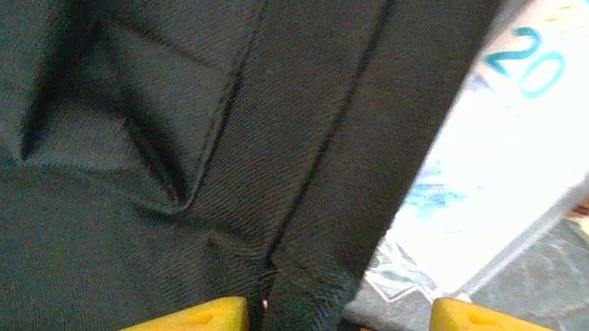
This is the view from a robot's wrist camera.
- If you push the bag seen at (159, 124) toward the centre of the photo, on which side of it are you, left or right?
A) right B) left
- B)
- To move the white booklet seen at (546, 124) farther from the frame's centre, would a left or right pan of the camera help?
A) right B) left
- B)
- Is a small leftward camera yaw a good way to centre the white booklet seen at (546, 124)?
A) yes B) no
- B)
